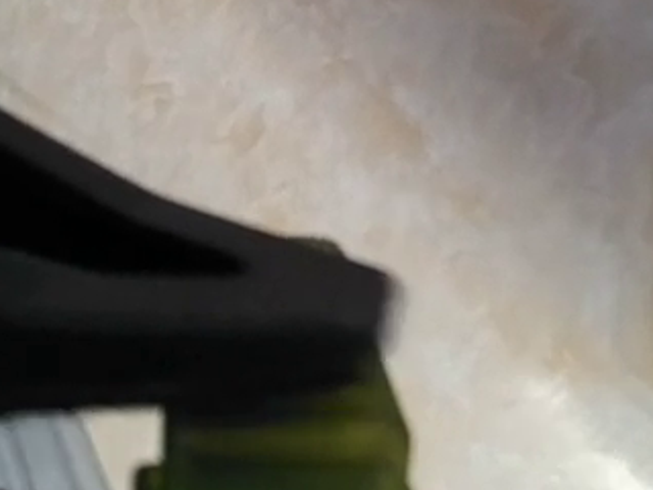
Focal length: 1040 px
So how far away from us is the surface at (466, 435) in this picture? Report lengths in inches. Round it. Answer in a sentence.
The surface at (466, 435) sits 10 in from the camera.

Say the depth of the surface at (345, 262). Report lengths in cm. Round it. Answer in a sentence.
From the lens, the surface at (345, 262) is about 11 cm away.

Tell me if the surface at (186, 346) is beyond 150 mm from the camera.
No

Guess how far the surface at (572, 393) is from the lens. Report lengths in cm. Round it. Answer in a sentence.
Measured from the camera, the surface at (572, 393) is 24 cm away.

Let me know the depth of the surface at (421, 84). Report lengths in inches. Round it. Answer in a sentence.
The z-distance from the camera to the surface at (421, 84) is 12 in.

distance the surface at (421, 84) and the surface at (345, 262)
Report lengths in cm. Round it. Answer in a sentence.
In the real scene, the surface at (421, 84) and the surface at (345, 262) are separated by 19 cm, point to point.

